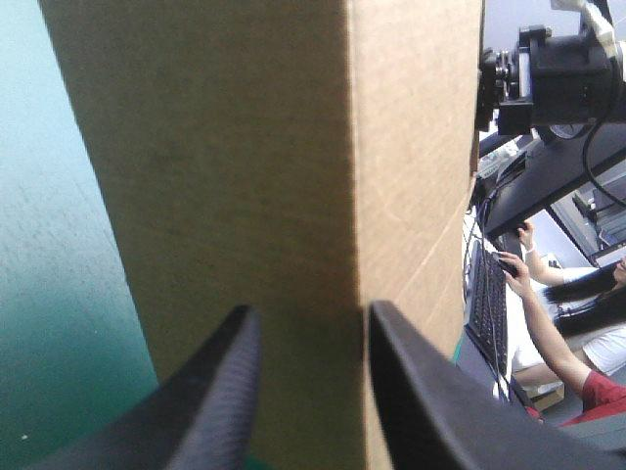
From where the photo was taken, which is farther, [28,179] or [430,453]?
[28,179]

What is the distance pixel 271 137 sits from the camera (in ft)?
0.361

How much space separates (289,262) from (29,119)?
0.397 metres

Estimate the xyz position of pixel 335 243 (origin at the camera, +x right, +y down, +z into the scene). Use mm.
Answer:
(6, 8, 113)

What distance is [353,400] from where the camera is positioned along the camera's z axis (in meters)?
0.132

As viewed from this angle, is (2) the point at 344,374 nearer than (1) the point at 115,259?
Yes

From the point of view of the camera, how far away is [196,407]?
74 mm

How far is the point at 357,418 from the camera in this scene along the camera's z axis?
0.441 feet

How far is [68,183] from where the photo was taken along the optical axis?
421mm

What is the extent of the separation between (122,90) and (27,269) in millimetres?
286

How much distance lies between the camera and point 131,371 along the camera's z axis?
1.220ft

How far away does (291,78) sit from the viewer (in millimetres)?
101

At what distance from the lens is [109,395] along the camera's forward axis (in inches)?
13.81

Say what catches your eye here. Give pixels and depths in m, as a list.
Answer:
- brown wall (245, 147): 0.115 m

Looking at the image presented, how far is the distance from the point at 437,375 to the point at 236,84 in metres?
0.073

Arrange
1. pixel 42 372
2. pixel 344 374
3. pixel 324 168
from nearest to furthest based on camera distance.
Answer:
1. pixel 324 168
2. pixel 344 374
3. pixel 42 372

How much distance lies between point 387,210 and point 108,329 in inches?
12.55

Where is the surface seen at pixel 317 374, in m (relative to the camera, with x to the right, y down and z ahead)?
(0.002, 0.046, 0.136)
